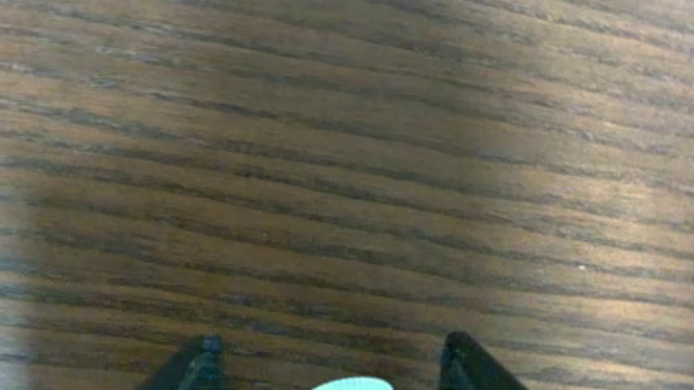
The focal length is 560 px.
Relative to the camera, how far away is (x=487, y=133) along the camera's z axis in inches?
4.47

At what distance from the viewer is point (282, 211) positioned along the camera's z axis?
0.339ft

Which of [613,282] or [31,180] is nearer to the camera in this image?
[31,180]

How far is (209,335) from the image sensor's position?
94mm

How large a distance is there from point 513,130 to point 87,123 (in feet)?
0.27

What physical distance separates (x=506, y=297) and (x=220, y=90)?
0.07 m

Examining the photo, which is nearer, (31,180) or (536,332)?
(31,180)

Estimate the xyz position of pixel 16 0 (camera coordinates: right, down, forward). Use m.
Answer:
(-0.058, -0.034, 0.094)

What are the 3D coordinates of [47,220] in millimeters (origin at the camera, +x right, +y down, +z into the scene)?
(-52, 4, 94)

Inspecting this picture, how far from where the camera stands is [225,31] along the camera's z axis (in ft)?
0.34

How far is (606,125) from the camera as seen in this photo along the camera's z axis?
120mm

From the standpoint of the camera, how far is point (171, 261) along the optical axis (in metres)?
0.10

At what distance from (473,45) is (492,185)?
0.03 metres

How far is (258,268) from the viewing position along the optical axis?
0.335 feet

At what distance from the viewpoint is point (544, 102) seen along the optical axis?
4.60 inches

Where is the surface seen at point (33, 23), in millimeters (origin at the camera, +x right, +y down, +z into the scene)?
(-55, -30, 95)

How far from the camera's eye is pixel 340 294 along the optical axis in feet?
0.35

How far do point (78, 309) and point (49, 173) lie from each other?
0.079ft

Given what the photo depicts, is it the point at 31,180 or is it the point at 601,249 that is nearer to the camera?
the point at 31,180

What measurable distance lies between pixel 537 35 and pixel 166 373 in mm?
95

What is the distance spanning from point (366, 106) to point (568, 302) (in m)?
0.06
